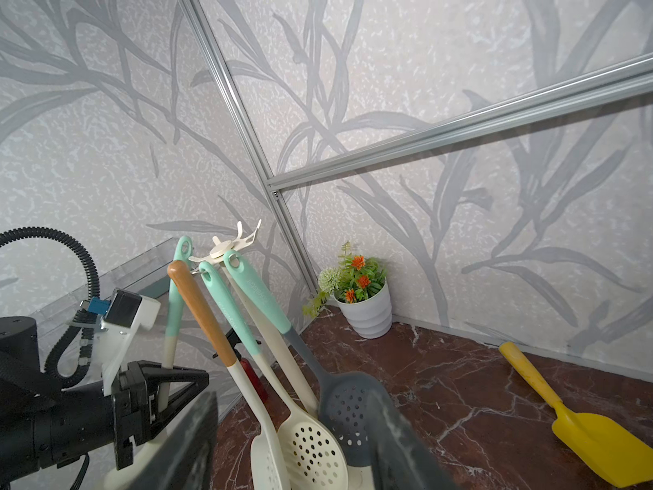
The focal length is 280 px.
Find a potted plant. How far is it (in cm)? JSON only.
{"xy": [354, 283], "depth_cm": 62.7}
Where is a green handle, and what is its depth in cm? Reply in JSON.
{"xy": [245, 276], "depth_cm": 26.8}
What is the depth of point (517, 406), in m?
0.42
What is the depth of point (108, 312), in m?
0.27
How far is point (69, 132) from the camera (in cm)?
54.4
